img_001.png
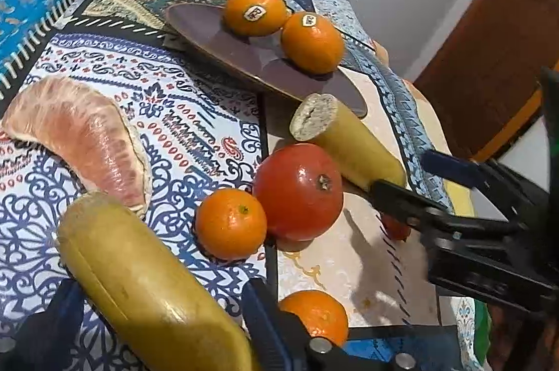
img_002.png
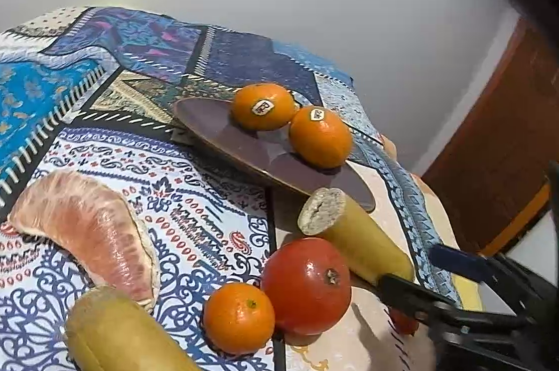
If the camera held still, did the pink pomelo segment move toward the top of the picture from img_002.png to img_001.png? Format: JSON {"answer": "yes"}
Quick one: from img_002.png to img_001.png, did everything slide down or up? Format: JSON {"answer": "up"}
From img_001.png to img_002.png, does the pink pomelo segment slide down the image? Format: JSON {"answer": "yes"}
